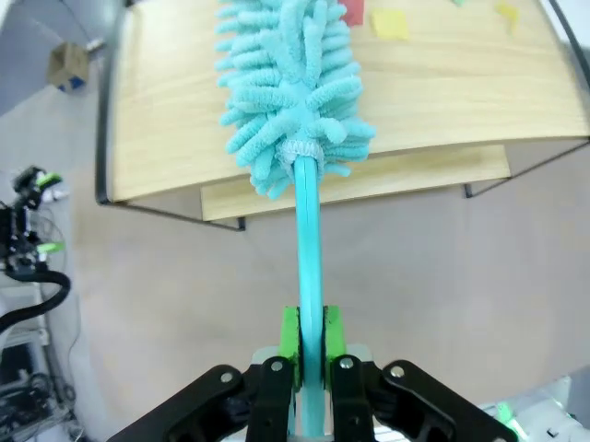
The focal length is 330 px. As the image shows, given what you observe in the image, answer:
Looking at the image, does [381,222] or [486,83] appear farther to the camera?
[381,222]

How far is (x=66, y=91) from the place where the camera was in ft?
5.434

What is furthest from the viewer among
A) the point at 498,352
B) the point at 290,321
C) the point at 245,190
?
the point at 498,352

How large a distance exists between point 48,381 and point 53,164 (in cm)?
133.3

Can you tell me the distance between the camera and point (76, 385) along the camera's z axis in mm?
1546

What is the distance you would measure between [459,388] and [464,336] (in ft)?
0.332

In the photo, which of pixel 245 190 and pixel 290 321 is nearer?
pixel 290 321

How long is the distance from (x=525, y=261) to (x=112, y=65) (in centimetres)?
66.7

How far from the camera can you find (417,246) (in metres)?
0.530

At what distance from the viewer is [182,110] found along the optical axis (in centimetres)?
22.7

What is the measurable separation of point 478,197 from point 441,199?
0.241 feet

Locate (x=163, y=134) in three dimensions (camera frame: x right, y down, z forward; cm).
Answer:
(-9.7, -7.0, 22.8)

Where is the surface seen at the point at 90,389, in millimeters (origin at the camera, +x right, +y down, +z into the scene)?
(-1186, 945, 1530)

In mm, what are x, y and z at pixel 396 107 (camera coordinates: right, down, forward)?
(70, -82, 208)

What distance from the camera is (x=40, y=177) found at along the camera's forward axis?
362mm

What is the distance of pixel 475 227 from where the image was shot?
0.517m

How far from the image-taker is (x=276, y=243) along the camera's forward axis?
0.561m

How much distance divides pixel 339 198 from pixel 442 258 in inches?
9.94

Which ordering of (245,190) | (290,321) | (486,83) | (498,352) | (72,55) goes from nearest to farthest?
(290,321) → (486,83) → (245,190) → (498,352) → (72,55)

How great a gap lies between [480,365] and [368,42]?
1.832 ft

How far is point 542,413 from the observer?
1.692 feet

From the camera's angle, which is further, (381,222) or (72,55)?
(72,55)

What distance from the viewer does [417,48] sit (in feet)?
0.683
